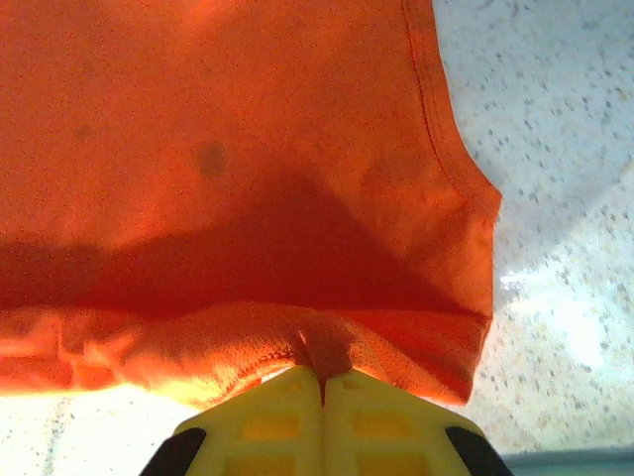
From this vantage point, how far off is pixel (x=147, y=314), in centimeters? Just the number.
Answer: 24.9
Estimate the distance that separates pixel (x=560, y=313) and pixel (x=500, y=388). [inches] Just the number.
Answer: 2.2
